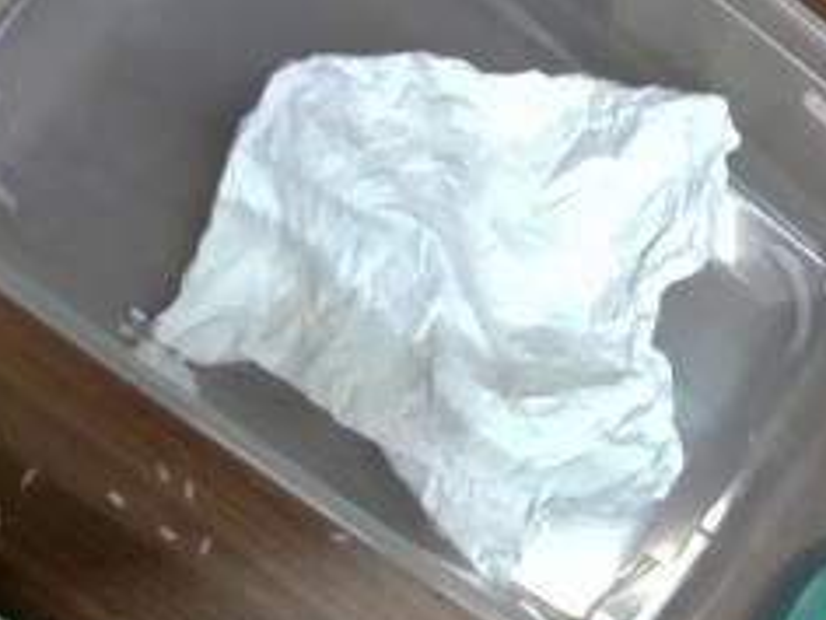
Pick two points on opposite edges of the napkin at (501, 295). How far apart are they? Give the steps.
Real span ≈ 15.3 cm
Opposite edges: (222, 172), (674, 371)
Apparent span = √((674 - 222)² + (371 - 172)²) = 494 px
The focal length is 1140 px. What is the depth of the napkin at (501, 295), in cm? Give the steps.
Distance = focal length · real span / apparent span = 1140 · 15.3 / 494 = 35.3 cm
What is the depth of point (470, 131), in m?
0.357
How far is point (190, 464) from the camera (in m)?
0.378
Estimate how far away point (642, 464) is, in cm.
36.5
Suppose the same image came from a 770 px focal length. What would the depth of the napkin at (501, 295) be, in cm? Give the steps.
Distance = focal length · real span / apparent span = 770 · 15.3 / 494 = 23.8 cm
